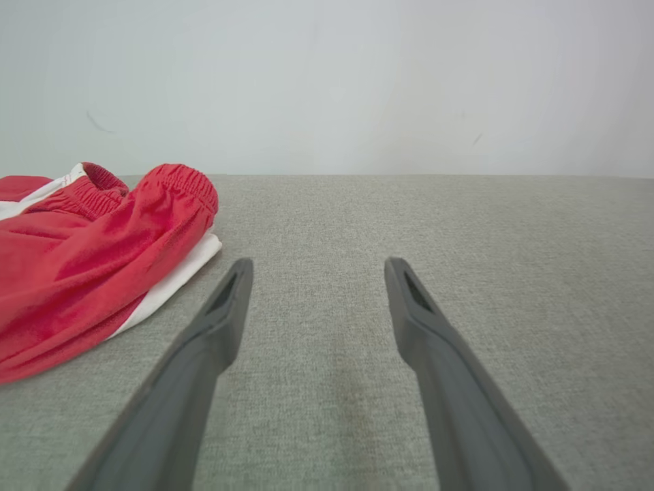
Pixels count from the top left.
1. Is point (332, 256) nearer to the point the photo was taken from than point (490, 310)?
no
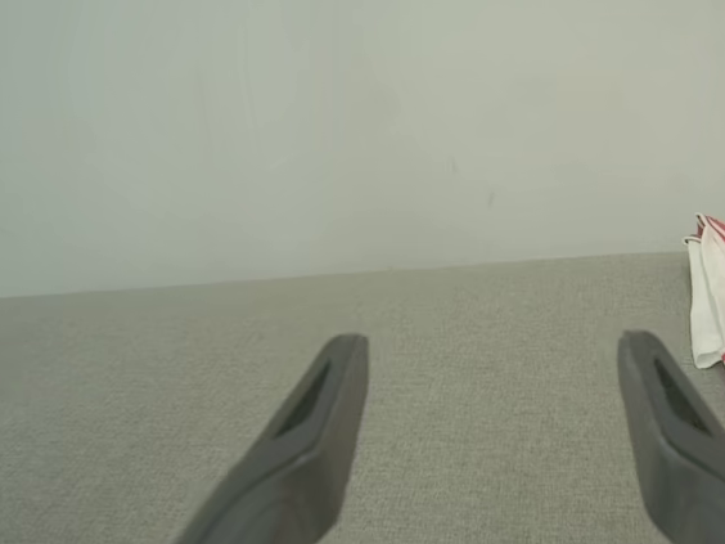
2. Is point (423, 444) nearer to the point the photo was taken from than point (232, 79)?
yes
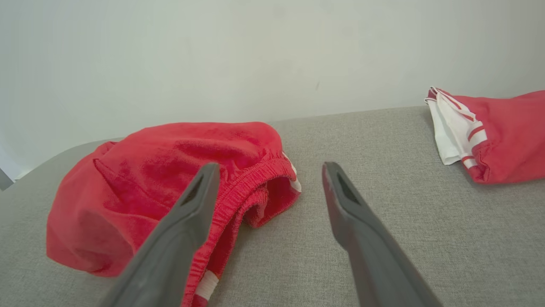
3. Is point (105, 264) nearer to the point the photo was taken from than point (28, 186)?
yes
